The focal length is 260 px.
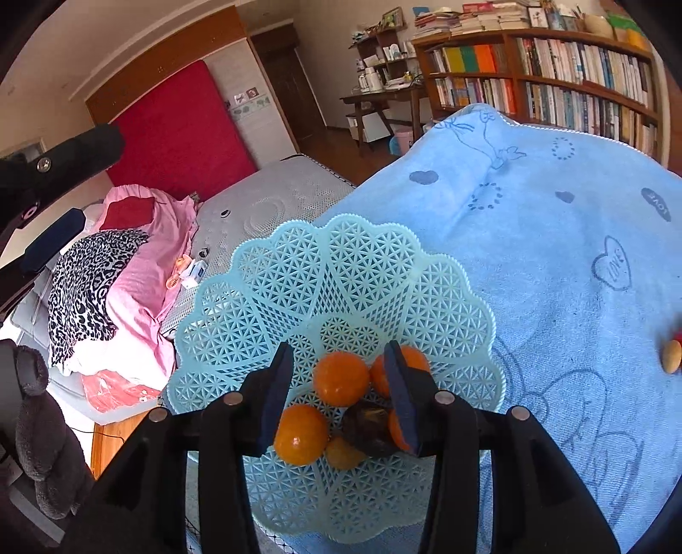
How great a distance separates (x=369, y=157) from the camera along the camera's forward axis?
263.8 cm

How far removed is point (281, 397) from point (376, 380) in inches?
3.09

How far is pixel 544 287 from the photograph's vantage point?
183mm

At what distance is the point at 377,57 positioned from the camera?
6.003 ft

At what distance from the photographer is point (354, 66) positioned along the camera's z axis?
8.448 feet

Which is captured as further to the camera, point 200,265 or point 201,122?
point 201,122

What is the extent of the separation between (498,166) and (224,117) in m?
3.19

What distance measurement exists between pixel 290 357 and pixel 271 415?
38 millimetres

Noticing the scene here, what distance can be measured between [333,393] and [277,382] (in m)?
0.07

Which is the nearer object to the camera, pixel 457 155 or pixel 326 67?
pixel 457 155

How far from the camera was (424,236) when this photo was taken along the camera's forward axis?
25.4cm

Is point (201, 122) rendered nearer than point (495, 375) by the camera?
No

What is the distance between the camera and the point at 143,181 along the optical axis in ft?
7.64

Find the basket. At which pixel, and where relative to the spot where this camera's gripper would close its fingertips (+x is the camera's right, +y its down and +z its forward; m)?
(341, 273), offset (0.001, -0.043, 0.076)

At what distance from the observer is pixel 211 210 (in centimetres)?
185.9

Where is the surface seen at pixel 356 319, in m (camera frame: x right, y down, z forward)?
(0.014, 0.030, 0.205)

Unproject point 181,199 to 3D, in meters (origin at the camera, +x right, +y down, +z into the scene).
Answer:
(-1.901, -0.990, 2.656)

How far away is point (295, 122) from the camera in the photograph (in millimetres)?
4628

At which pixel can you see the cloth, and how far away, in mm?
(554, 256), 195 mm
